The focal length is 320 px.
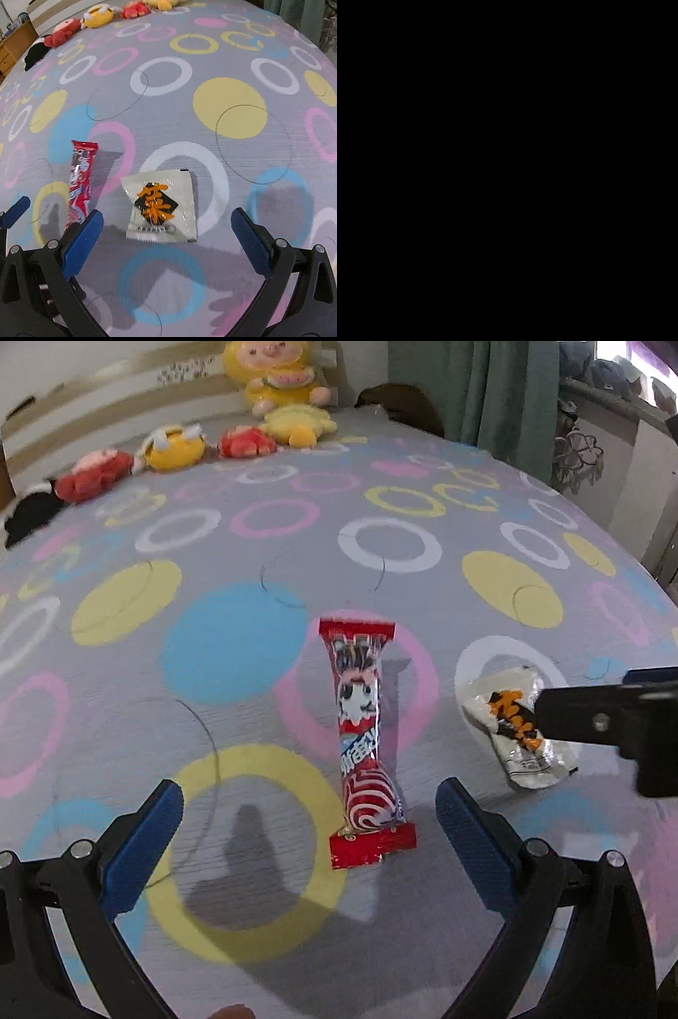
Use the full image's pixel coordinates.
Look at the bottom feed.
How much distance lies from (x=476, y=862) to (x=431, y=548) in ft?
0.93

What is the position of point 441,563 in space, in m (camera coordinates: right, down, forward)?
(0.097, -0.107, 0.272)

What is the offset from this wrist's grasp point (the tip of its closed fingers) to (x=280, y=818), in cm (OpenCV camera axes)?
(-1.4, 2.4, 0.7)

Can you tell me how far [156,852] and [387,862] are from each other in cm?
9.7

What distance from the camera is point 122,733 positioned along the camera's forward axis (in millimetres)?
152

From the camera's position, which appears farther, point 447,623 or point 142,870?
point 447,623

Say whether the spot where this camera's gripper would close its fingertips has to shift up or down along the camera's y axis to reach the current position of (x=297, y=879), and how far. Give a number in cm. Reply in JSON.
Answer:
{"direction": "down", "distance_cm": 4.7}

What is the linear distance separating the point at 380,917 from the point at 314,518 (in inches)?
13.65

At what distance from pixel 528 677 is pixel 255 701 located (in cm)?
17.1

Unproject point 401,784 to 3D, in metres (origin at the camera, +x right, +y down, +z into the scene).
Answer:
(0.032, 0.051, 0.150)

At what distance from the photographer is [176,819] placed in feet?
0.32

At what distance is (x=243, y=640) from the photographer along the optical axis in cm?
20.0

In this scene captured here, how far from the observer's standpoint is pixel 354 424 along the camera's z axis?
81.0cm

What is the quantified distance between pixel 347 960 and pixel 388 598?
227mm

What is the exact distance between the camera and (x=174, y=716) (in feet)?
0.54

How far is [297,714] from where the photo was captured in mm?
170

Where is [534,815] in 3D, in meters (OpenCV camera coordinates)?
(0.108, 0.072, 0.140)

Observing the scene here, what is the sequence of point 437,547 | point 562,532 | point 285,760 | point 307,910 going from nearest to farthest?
1. point 307,910
2. point 285,760
3. point 437,547
4. point 562,532

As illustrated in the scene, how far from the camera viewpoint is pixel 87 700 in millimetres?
163

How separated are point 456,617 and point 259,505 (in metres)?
0.27

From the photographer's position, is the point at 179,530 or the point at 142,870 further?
the point at 179,530

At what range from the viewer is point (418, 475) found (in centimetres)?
45.5

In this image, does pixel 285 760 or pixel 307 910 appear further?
pixel 285 760

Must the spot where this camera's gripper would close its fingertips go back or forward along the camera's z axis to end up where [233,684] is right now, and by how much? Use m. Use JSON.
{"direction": "forward", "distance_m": 0.050}

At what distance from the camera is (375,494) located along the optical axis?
0.38 meters

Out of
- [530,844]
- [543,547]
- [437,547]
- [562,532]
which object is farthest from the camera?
[562,532]

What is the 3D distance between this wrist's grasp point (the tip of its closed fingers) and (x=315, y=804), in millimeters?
23
